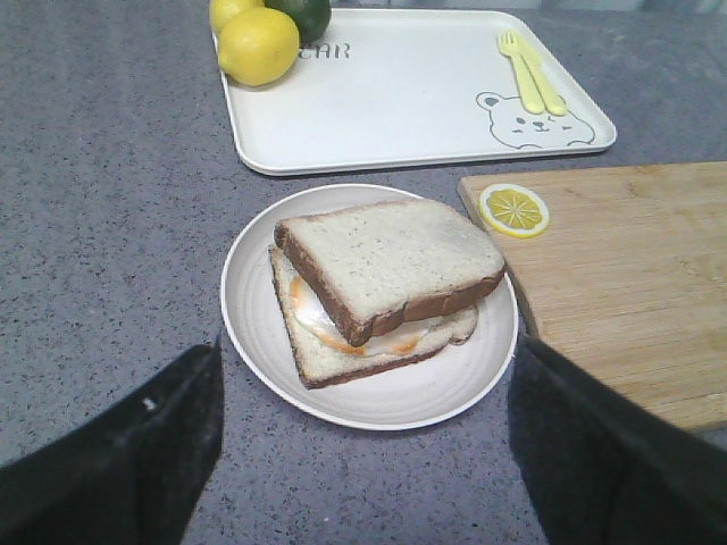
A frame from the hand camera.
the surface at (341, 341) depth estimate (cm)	34.6
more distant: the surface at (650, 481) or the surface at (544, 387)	surface at (544, 387)
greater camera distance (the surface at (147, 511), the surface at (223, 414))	surface at (223, 414)
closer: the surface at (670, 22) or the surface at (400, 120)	surface at (400, 120)
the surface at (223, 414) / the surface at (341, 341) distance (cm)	24.1
